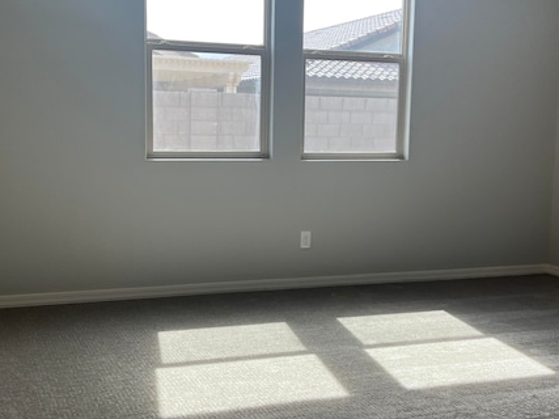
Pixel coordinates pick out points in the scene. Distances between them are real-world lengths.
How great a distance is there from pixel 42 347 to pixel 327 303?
176 cm

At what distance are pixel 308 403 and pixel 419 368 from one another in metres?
0.70

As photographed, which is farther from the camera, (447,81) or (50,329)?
(447,81)

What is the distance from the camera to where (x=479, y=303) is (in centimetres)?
453

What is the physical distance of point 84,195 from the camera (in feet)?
14.0

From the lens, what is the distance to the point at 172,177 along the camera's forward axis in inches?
175

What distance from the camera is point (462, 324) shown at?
13.3ft

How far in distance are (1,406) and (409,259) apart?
3.14 metres

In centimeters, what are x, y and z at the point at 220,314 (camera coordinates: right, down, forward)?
(-34, 61, 411)

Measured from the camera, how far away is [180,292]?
452 centimetres

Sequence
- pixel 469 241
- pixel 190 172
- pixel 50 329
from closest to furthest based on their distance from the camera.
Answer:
pixel 50 329, pixel 190 172, pixel 469 241

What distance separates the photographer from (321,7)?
15.5 ft

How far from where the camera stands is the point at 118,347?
3.49 metres

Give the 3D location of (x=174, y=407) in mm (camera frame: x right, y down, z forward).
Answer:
(-412, 781, 2773)

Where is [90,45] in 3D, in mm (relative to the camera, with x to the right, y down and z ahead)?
(-1114, -971, 4170)

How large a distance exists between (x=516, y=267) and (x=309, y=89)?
2.14 meters

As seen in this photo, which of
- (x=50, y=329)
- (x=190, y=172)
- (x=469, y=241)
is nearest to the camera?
(x=50, y=329)

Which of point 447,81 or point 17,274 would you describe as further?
point 447,81

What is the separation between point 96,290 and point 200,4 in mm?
1892

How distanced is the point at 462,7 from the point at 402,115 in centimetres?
86

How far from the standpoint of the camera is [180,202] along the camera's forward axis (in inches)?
176

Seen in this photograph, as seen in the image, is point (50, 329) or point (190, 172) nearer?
point (50, 329)

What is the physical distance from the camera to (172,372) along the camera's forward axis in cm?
316
